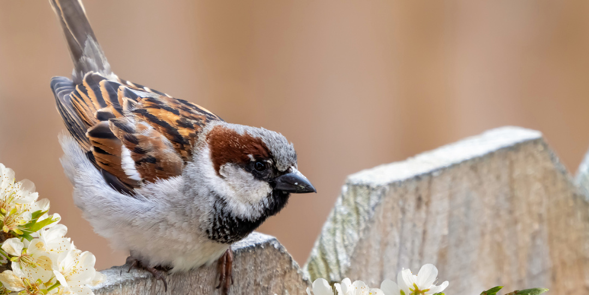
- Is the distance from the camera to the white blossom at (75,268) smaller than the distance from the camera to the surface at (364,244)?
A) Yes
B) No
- A) Yes
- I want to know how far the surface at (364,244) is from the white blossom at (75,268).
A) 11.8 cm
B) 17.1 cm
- A) 11.8 cm
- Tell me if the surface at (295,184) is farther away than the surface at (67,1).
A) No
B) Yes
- A) No
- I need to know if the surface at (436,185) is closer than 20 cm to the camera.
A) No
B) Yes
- A) No
